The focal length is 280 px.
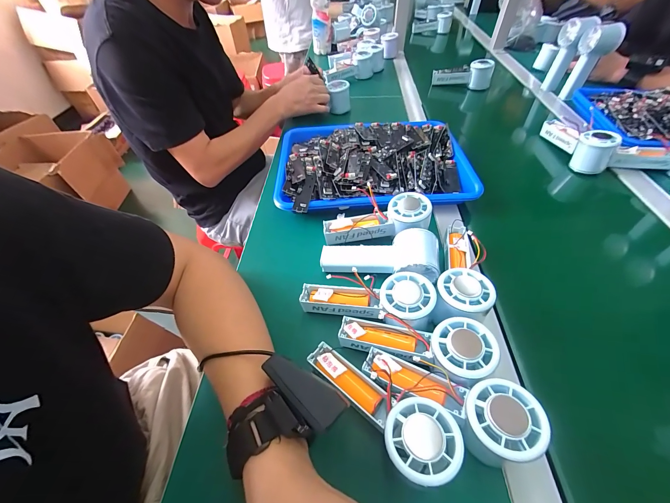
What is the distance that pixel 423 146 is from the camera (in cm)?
52.2

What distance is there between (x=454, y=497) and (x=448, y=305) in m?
0.164

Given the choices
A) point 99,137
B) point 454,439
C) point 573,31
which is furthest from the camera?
point 99,137

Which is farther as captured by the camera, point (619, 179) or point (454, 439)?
point (619, 179)

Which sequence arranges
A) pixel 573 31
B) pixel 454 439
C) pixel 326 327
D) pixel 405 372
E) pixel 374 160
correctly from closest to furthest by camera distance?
pixel 454 439 → pixel 405 372 → pixel 326 327 → pixel 374 160 → pixel 573 31

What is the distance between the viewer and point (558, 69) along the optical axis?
0.729 metres

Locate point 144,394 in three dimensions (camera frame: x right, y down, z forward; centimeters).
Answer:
(-26.8, 20.2, 40.0)

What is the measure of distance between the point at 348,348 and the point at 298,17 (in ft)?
4.859

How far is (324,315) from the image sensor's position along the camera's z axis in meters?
0.351

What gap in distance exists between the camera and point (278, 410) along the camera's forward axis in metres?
0.212

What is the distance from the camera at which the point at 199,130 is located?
0.614 metres

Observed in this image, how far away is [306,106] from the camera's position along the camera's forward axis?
659 mm

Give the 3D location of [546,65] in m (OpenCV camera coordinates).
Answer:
(0.608, -0.535, 0.819)

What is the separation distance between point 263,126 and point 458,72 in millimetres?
556

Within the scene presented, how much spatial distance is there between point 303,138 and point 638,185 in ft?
2.049

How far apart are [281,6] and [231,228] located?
1120 mm

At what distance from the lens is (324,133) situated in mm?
604

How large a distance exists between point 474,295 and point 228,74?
895mm

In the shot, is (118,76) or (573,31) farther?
(573,31)

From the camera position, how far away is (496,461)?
244 millimetres

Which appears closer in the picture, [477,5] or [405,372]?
[405,372]

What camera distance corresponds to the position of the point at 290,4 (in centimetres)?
123.3

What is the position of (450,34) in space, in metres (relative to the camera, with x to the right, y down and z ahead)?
(0.509, -0.951, 1.249)
